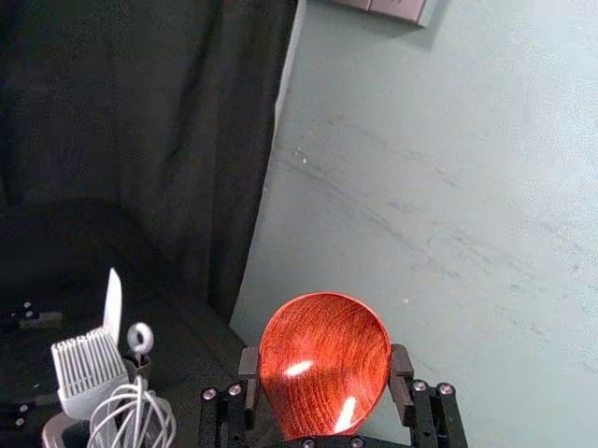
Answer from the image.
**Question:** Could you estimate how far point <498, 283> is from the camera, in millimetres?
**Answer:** Roughly 581 millimetres.

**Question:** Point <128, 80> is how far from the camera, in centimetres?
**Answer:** Estimated at 65.2 centimetres.

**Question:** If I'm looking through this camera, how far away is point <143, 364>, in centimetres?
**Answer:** Somewhere near 24.1 centimetres.

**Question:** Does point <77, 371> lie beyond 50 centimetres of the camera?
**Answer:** No

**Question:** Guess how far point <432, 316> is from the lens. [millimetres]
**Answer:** That's 670 millimetres.

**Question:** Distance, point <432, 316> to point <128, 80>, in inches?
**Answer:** Estimated: 27.3 inches.

